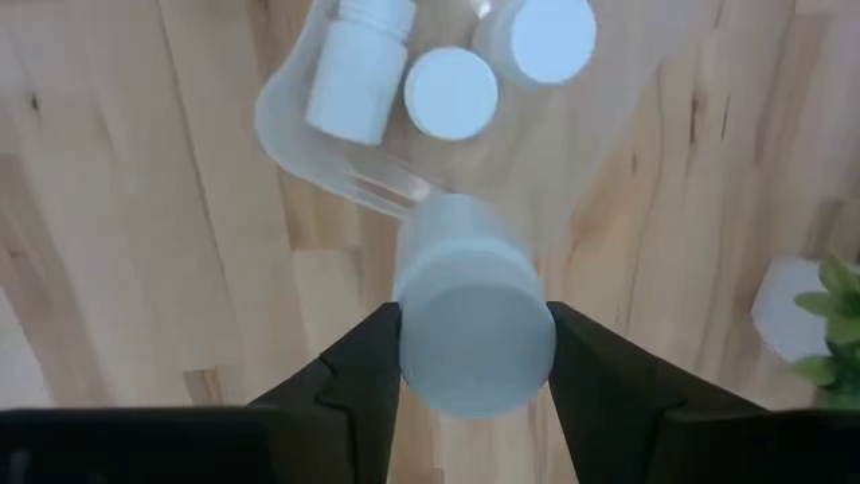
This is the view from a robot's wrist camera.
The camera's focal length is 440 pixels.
**Is the bottle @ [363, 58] to the left or right of the gripper in the image?
A: left
B: right**
A: left

**Hey, the place where the white cap @ [452, 88] is: how would the bottle @ [363, 58] have to move to get there, in the camera's left/right, up/down and forward/back?
A: 4 cm to the right, 2 cm up and 2 cm back
B: 4 cm to the left, 2 cm down and 2 cm back
C: 4 cm to the left, 2 cm up and 2 cm back
D: 4 cm to the right, 2 cm down and 2 cm back**
D: 4 cm to the right, 2 cm down and 2 cm back

